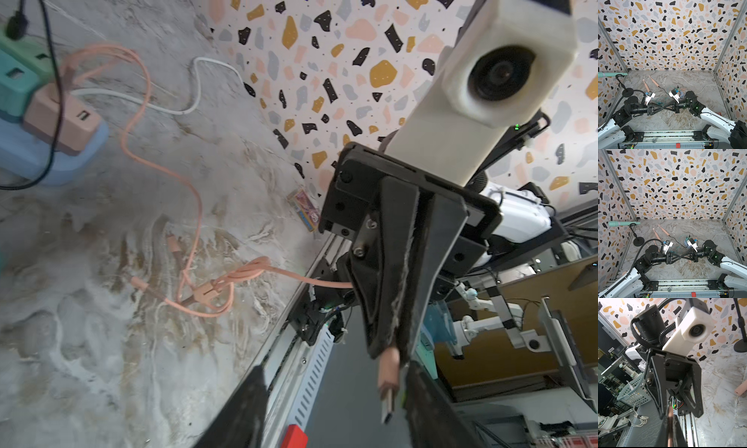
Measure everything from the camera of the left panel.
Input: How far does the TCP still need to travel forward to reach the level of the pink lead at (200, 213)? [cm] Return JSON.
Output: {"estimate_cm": 29}
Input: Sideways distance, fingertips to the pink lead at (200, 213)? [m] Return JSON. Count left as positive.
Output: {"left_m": 0.20}
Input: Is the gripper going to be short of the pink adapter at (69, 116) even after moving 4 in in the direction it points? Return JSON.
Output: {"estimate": true}
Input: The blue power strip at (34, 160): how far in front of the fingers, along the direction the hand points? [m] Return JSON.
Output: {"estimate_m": 0.17}
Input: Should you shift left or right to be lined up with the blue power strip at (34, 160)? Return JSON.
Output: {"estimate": "left"}
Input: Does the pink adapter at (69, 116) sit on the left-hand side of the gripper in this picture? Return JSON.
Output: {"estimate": true}
